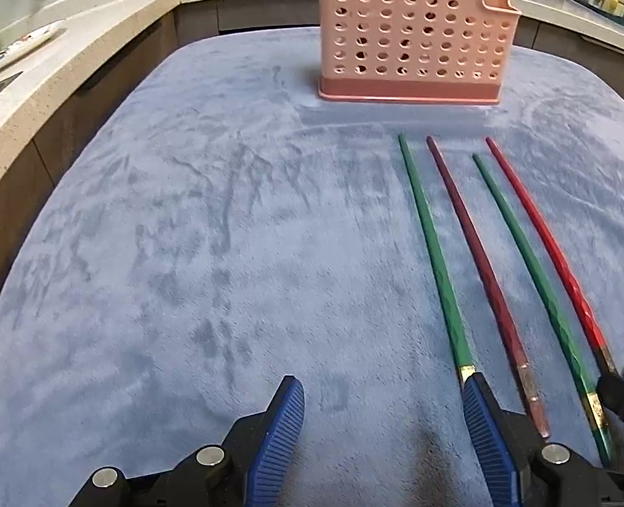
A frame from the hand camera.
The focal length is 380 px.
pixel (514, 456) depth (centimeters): 6.7
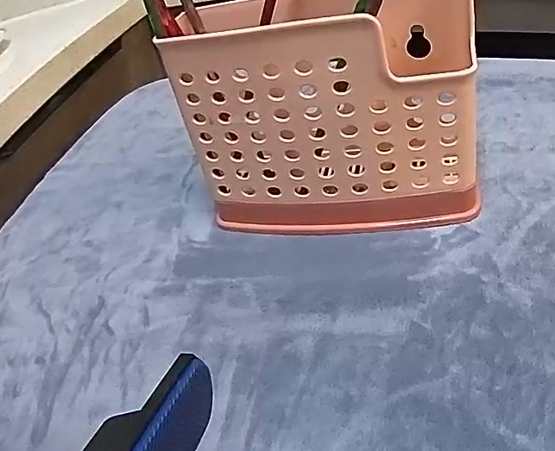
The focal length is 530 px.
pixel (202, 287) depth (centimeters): 34.3
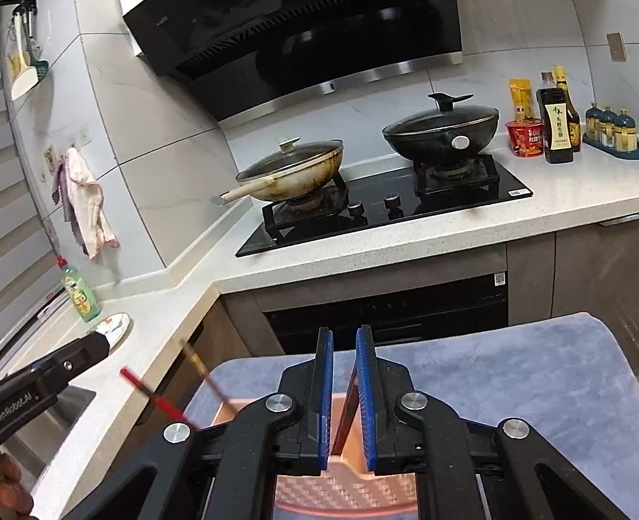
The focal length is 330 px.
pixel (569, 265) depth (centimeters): 58.1
